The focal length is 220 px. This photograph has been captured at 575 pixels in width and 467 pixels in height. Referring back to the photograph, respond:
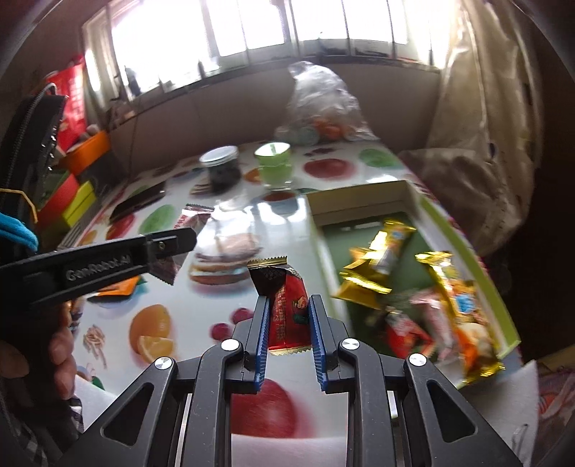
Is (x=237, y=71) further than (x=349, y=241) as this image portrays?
Yes

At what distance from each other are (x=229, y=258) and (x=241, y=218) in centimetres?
7.6

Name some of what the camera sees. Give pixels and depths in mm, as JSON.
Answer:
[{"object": "green box", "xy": [453, 244], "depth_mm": 184}]

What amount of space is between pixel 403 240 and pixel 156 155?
712mm

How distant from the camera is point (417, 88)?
0.45 m

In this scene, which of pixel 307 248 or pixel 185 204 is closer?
pixel 307 248

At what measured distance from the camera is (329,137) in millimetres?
466

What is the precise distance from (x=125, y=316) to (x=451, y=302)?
34.6 cm

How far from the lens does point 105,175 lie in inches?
21.46

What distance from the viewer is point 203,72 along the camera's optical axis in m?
0.46

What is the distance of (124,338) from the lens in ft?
0.63

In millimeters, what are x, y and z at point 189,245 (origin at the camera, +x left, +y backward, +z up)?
(70, -151, -1)

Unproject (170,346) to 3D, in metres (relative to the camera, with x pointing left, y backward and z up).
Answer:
(0.117, -0.184, -0.103)

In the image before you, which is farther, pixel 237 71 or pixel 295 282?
pixel 237 71

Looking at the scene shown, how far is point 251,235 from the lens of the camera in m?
0.28

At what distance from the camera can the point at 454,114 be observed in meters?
0.42

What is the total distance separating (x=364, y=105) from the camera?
51.3cm

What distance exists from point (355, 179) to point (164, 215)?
0.34m
